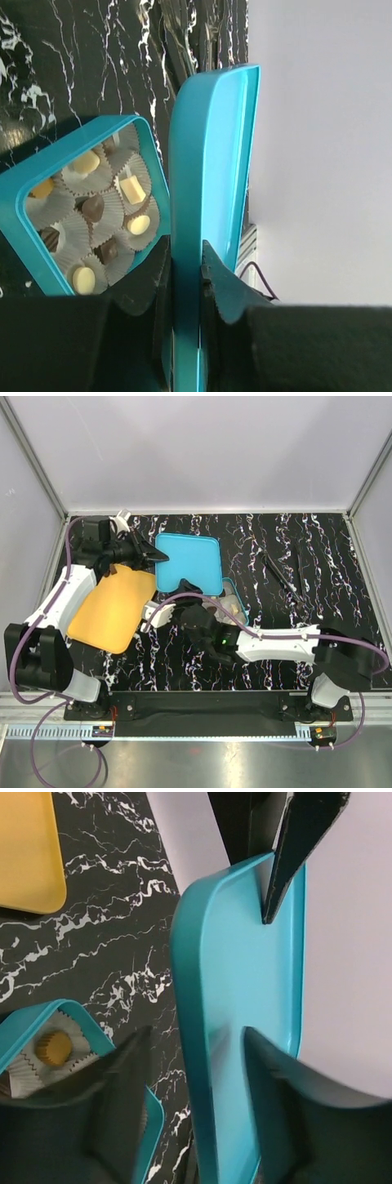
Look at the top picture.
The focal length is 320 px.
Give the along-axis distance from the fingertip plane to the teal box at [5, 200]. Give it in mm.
Around 89 mm forward.
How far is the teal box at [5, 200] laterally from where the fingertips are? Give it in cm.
15.5 cm to the left, approximately.
